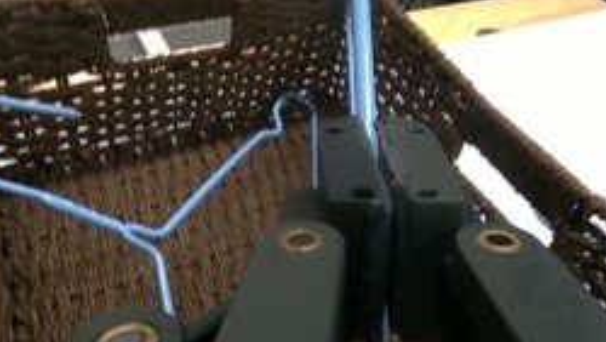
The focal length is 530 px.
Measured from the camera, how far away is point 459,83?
30.1 cm

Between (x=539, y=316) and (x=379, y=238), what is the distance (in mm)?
31

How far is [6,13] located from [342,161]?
0.867ft

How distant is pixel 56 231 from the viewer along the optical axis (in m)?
0.325

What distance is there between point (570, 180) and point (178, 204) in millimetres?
236

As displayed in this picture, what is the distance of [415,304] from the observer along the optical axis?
0.088 metres

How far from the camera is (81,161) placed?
36.8 centimetres

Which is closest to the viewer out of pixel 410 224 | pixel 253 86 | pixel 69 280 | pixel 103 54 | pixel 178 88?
pixel 410 224

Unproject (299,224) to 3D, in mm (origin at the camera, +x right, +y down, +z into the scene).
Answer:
(0, 9, 84)

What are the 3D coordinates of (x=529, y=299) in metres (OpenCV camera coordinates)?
(0.029, 0.017, 0.065)

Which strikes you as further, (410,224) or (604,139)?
(604,139)

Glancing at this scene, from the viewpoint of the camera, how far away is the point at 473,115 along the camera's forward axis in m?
0.294

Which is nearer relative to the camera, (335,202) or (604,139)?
(335,202)

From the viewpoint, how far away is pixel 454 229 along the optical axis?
8.6 centimetres

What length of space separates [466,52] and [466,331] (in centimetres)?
51.5

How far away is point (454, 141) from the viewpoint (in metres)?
0.312

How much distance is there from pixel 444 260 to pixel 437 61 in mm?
249

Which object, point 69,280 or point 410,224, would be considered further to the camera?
point 69,280

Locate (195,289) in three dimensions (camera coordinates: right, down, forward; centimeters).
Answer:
(-6.2, 6.9, 30.6)

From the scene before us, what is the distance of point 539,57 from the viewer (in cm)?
56.1

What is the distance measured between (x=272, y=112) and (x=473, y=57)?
245mm

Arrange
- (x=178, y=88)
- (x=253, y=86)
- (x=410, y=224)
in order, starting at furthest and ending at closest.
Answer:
(x=253, y=86)
(x=178, y=88)
(x=410, y=224)

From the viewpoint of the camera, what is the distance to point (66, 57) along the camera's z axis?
321mm
